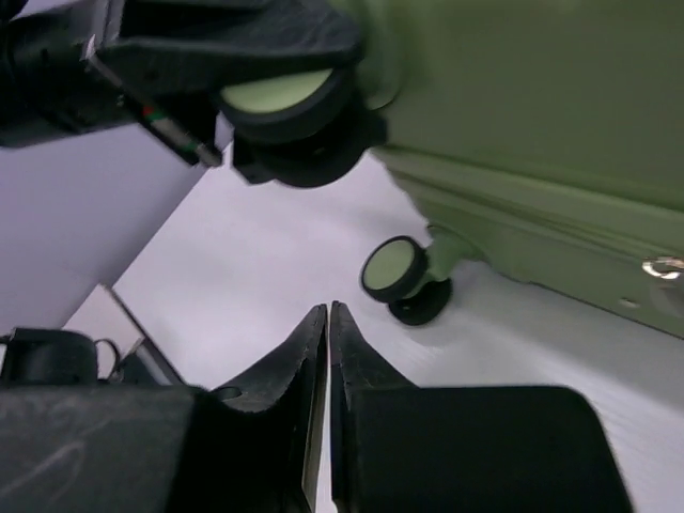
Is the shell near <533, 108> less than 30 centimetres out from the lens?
yes
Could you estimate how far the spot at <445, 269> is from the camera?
about 32.2 centimetres
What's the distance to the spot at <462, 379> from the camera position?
about 29.5 centimetres
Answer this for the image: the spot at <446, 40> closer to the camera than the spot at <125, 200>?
yes
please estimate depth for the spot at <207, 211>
about 58.9 centimetres
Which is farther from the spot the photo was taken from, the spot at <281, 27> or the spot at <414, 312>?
the spot at <414, 312>
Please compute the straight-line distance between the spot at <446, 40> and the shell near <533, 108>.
about 4.1 centimetres
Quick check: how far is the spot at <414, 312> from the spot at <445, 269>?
about 4.1 centimetres
